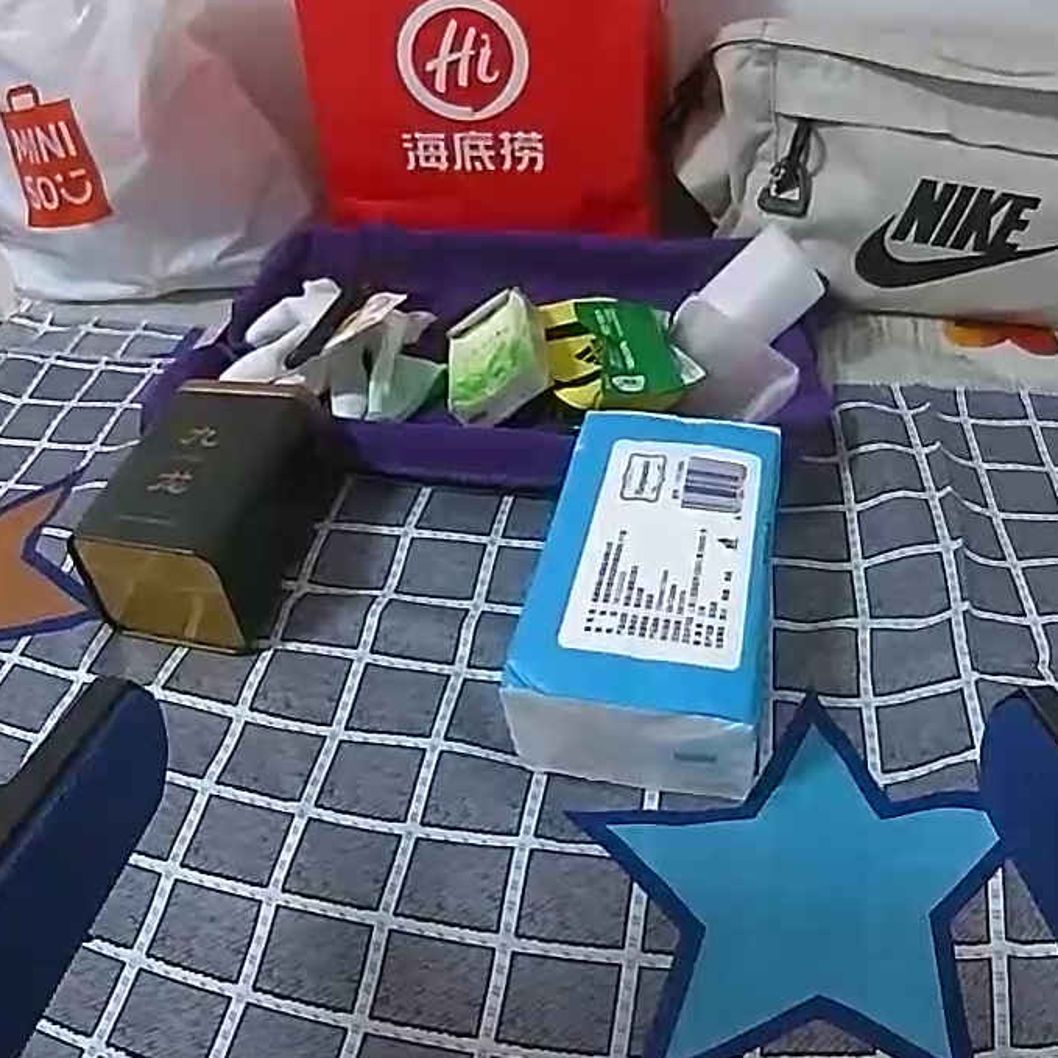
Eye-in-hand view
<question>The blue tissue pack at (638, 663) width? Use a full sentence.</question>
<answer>The estimated width of the blue tissue pack at (638, 663) is 9.0 centimetres.</answer>
